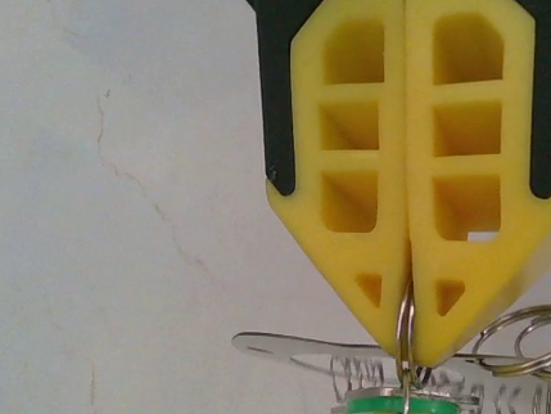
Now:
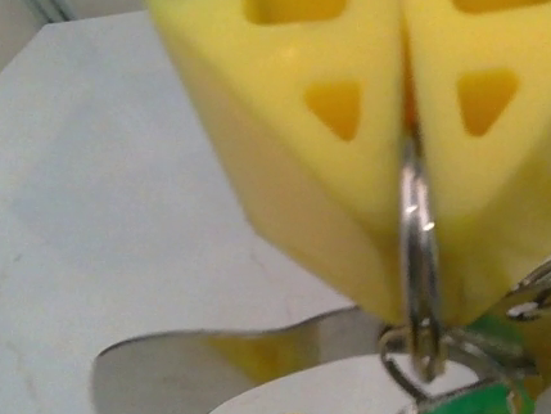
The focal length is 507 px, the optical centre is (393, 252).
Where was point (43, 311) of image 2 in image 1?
[148, 143]
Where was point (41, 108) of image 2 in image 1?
out of view
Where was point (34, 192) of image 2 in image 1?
[100, 22]
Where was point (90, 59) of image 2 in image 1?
out of view
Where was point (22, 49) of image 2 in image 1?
out of view
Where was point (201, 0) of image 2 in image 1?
moved
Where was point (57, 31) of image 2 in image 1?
out of view
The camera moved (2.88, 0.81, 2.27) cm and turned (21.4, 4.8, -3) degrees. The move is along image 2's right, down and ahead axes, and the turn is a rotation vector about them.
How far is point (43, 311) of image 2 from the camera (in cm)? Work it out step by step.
Match in image 1: (148, 143)
Lens distortion: too large to triangulate
Estimated depth ≈ 36.4 cm
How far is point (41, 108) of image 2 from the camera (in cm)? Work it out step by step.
Match in image 1: out of view, so can't triangulate
Estimated depth ≈ 54.8 cm
